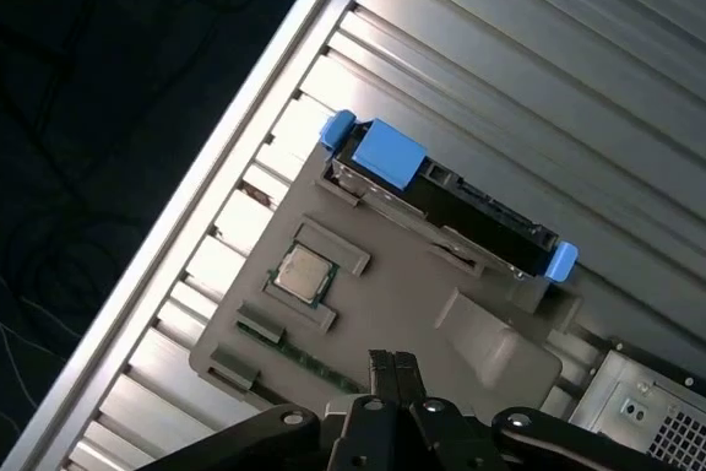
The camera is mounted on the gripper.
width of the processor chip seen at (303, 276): 36 mm
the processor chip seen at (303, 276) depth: 343 mm
